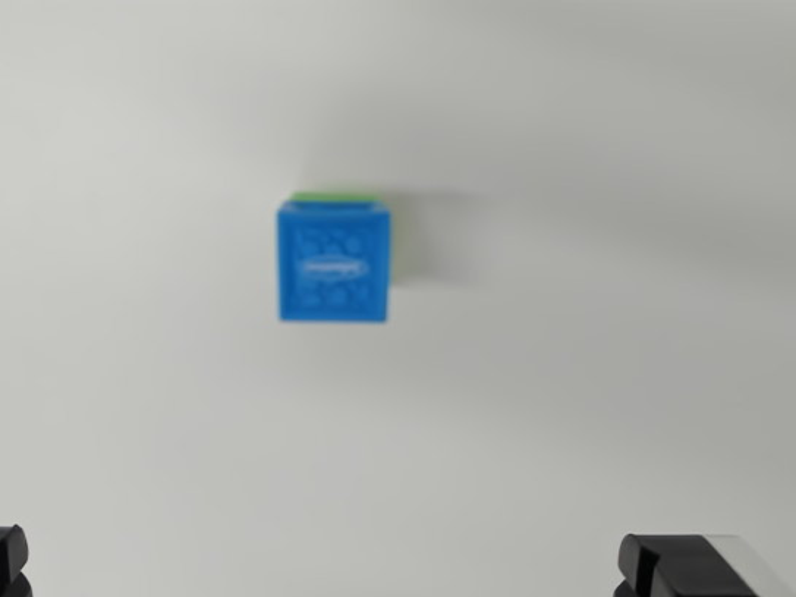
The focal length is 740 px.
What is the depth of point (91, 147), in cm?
44.0
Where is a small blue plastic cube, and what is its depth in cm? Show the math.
Position in the image: (334, 248)
Edges: (279, 258), (389, 258)
Apparent span = 389 - 279 = 110 px
True span ≈ 5.2 cm
Depth = focal length * true span / apparent span = 740 * 5.2 / 110 = 35.0 cm
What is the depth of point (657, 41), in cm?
42.3
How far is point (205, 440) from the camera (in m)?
0.493
